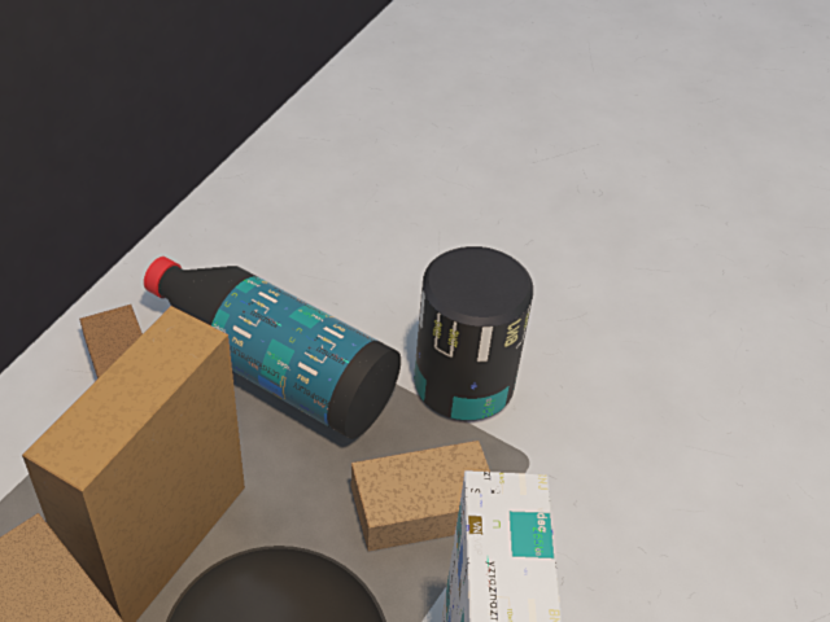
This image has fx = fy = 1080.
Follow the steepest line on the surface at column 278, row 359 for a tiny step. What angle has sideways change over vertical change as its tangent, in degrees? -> 38
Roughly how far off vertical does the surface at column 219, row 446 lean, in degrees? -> 0
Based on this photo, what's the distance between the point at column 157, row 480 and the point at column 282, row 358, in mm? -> 154
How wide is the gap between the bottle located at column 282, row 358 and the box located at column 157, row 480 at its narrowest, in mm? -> 61
